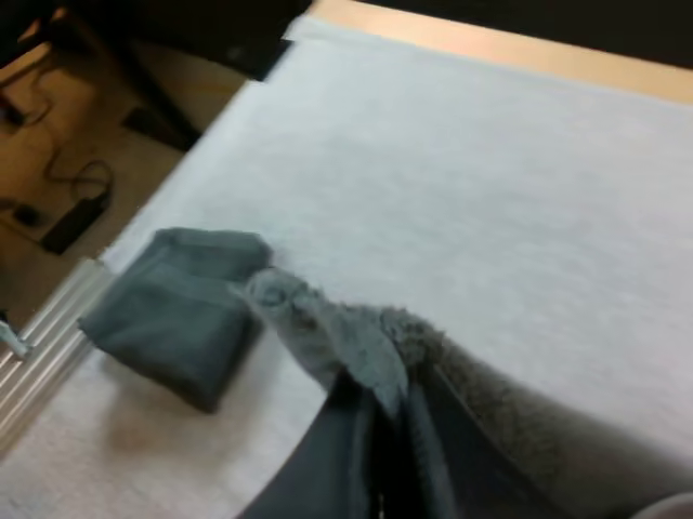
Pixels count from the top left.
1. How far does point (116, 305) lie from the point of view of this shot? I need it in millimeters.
614 mm.
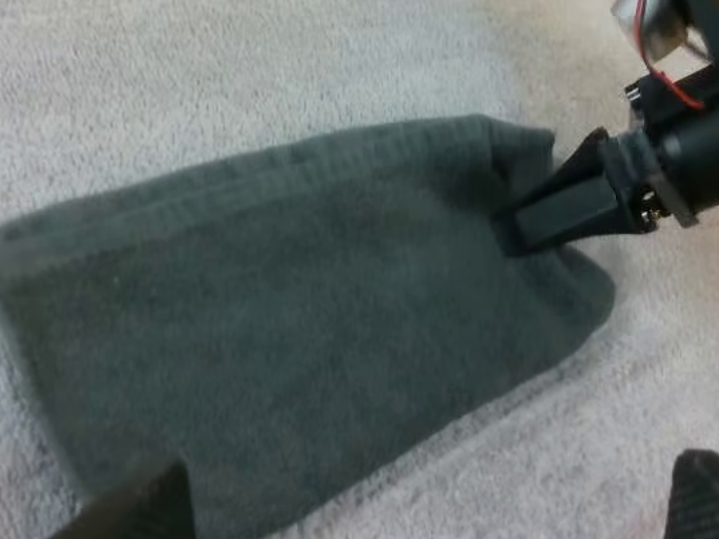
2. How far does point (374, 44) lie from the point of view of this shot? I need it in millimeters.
418 mm.
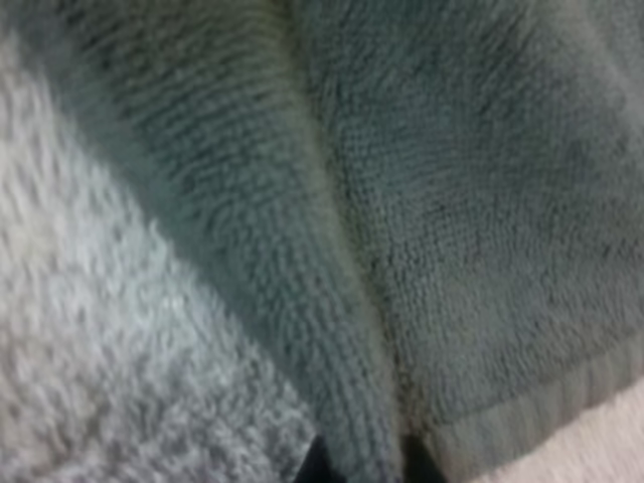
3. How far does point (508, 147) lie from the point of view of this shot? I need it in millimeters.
134 mm.
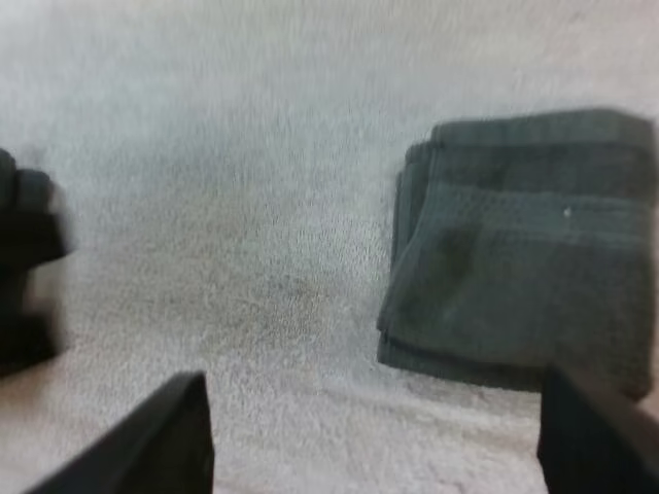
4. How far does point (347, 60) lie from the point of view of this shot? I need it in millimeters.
458 mm.
